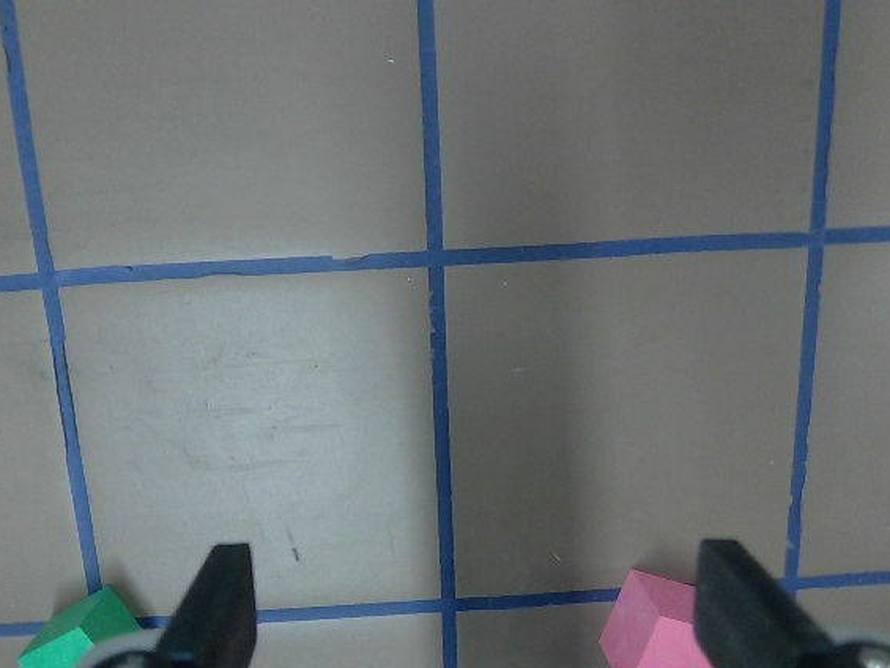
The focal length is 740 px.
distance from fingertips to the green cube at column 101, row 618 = 15.9 in
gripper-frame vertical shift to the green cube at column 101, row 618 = 7.1 in down
